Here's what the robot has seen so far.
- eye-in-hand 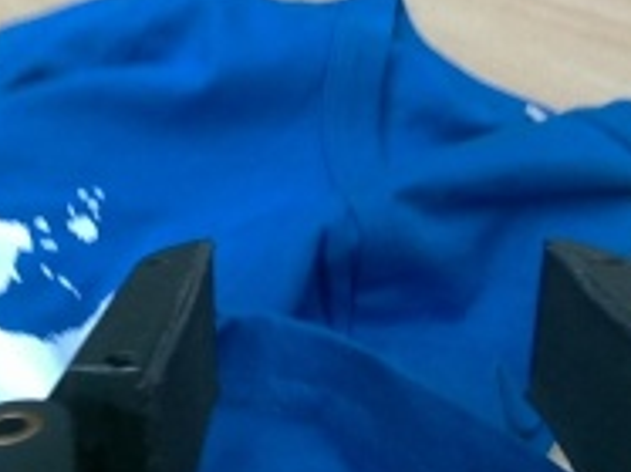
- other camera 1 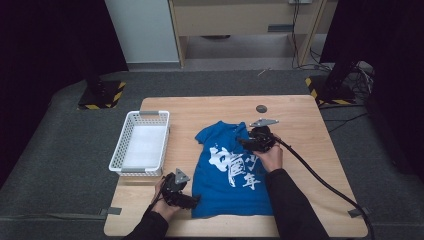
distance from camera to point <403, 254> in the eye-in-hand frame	7.2 inches
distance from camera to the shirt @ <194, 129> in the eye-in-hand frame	8.0 inches
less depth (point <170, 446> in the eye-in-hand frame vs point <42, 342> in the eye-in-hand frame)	point <170, 446> in the eye-in-hand frame
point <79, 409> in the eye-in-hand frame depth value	2.8 inches
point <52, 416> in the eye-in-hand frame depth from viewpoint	2.7 inches
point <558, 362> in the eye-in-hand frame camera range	3.8 inches
